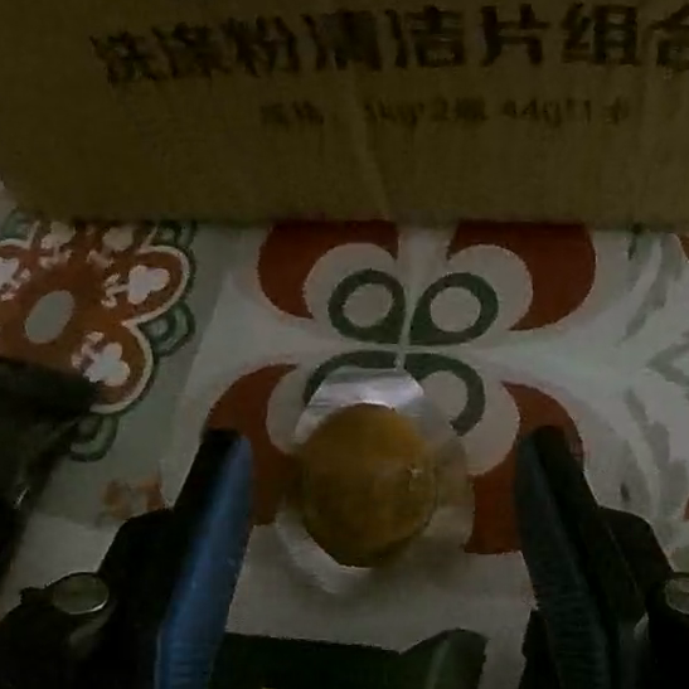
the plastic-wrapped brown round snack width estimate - 26 mm.
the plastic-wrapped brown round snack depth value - 126 mm.
